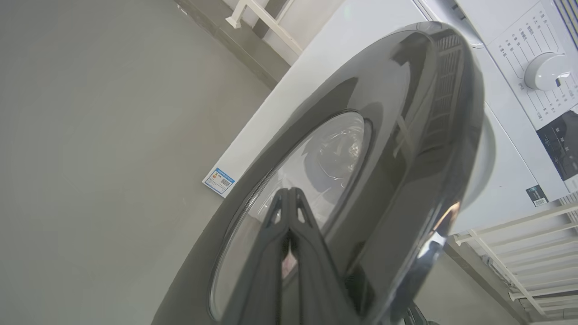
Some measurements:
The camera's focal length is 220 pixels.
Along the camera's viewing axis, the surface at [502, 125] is 41.5 cm out.
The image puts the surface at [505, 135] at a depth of 42.4 cm.
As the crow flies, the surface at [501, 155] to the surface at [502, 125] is 7.2 cm.
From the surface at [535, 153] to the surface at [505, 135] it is 8.2 cm.
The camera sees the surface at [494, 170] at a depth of 46.6 cm.
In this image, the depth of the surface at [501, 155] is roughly 44.5 cm.
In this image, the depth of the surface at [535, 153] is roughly 42.8 cm.
